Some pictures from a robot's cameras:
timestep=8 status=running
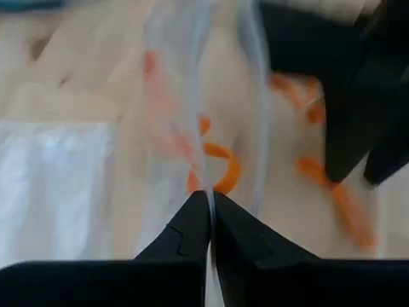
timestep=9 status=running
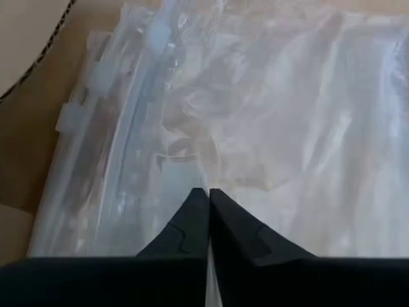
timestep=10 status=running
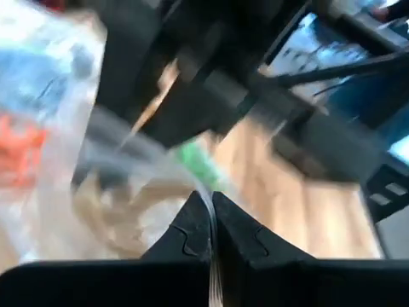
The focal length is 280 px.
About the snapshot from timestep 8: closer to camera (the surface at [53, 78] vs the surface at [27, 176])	The surface at [27, 176]
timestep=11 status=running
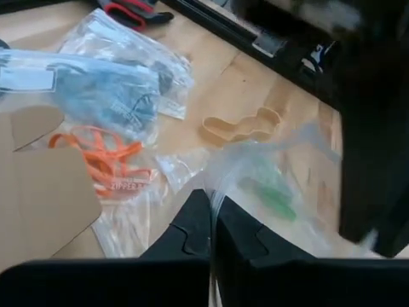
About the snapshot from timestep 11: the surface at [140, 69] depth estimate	12.2 in
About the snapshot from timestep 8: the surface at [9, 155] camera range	7.6 in
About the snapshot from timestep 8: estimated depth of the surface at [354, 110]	6.0 in
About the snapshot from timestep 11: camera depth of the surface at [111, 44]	13.5 in
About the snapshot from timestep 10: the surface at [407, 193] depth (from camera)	28.2 in
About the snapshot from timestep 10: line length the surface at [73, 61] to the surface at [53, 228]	8.3 in
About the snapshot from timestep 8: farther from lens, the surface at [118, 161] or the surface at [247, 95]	The surface at [247, 95]
